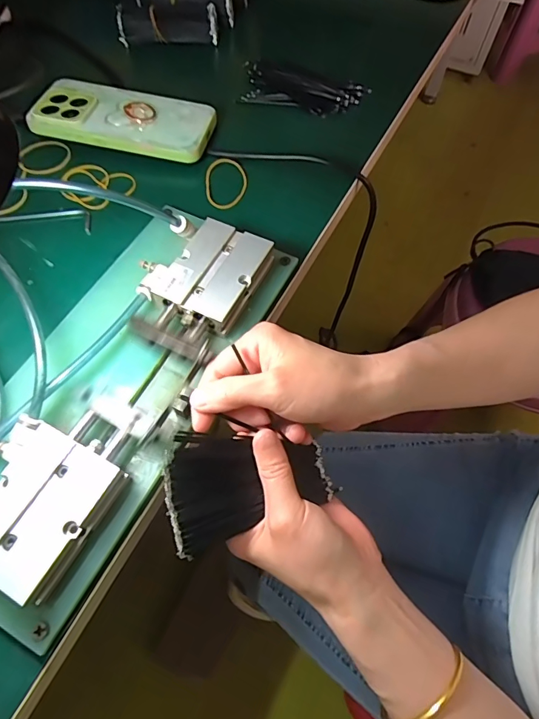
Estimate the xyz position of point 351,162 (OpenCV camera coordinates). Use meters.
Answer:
(0.072, -0.173, 0.381)

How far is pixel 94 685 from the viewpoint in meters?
0.734

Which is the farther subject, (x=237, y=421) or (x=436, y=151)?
(x=436, y=151)

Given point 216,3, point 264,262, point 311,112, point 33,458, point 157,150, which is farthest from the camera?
point 216,3

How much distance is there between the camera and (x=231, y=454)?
24.7 centimetres

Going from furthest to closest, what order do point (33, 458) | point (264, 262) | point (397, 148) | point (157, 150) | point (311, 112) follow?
point (397, 148) → point (311, 112) → point (157, 150) → point (264, 262) → point (33, 458)

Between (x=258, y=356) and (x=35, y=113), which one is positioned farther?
(x=35, y=113)

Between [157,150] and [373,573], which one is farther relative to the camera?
[157,150]

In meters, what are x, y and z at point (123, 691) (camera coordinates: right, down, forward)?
(-0.254, 0.580, 0.752)

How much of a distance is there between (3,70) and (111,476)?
0.455 meters

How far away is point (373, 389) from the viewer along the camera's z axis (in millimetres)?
250

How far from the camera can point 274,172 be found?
0.381 metres

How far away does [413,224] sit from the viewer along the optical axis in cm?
142.5

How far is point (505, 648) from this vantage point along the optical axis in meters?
0.336

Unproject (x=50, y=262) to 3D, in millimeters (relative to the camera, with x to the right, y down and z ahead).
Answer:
(-169, -75, 333)

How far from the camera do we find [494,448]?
1.535 feet

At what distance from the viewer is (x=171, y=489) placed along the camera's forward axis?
236 mm

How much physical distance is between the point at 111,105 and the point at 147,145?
0.217ft

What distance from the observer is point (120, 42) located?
1.537 feet

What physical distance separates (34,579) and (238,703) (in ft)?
2.584

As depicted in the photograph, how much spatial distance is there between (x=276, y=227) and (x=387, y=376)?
0.206 m

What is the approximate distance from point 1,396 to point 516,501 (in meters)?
0.435

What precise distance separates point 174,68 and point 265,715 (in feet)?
3.369
